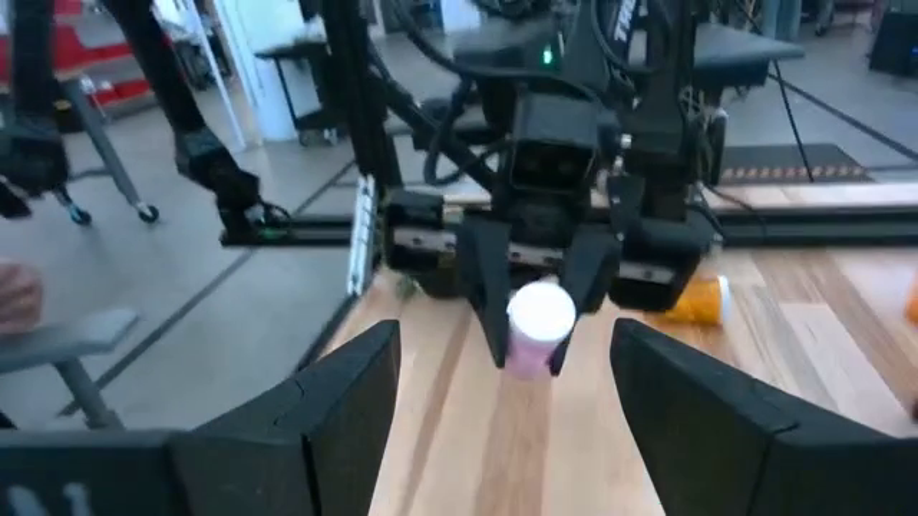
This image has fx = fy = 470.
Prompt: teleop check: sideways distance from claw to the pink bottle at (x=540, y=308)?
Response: Right 0.020 m

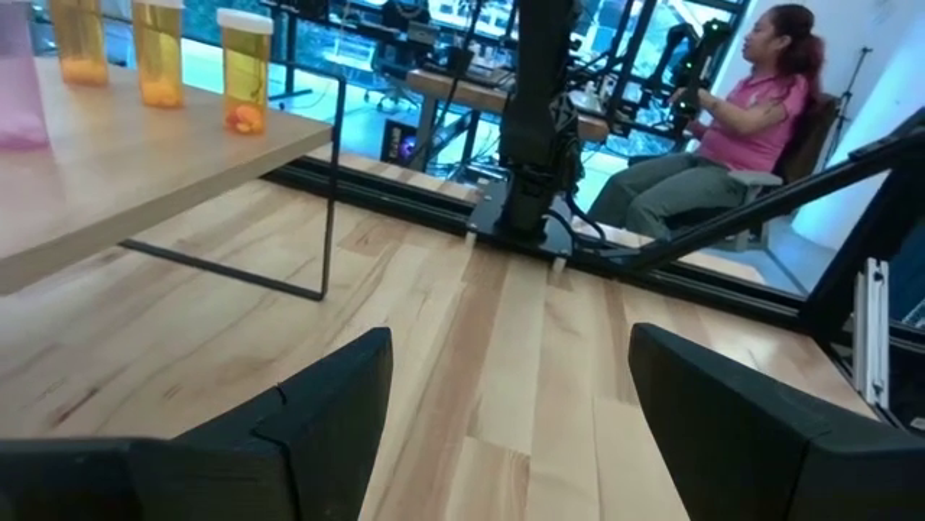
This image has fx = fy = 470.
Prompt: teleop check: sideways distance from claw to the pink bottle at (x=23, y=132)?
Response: Left 0.186 m

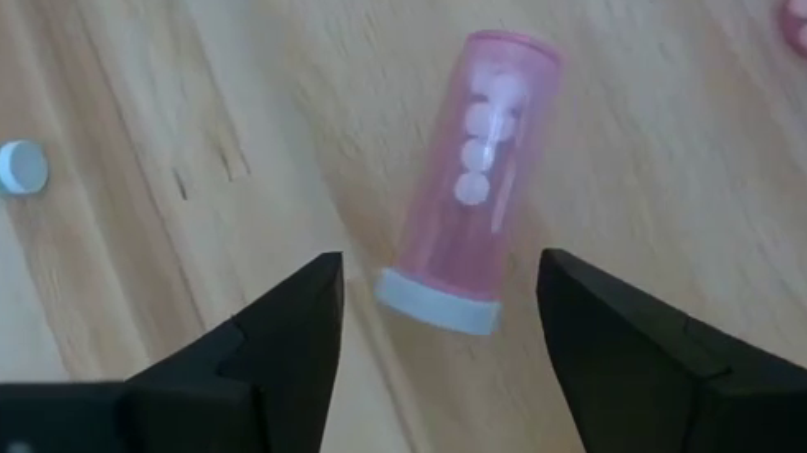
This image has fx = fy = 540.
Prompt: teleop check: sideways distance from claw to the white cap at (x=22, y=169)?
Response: Left 0.197 m

